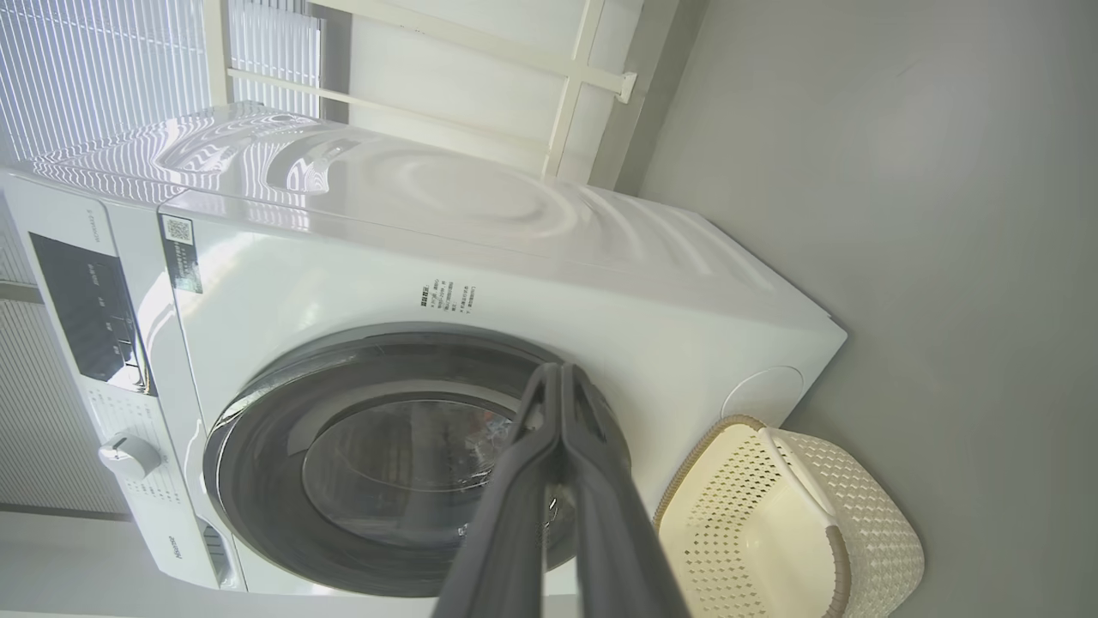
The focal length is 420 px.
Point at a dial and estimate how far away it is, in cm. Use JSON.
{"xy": [129, 455], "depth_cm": 42.7}
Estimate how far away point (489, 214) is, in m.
0.495
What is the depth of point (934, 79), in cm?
44.7
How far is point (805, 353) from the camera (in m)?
0.490
